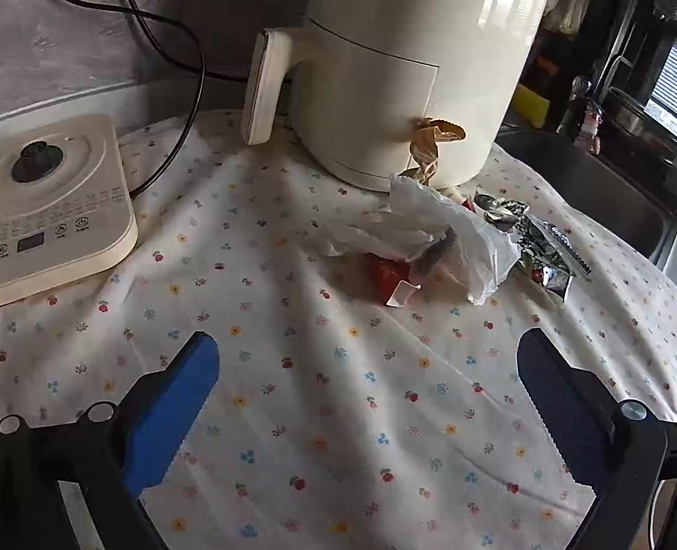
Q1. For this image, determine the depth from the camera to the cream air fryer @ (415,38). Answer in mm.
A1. 233 mm.

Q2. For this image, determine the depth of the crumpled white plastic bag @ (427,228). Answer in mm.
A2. 248 mm.

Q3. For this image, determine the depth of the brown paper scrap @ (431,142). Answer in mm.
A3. 259 mm.

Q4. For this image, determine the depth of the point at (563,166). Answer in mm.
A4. 623 mm.

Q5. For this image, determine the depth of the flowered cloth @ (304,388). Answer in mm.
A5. 210 mm.

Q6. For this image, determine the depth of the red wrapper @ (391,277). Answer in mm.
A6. 253 mm.

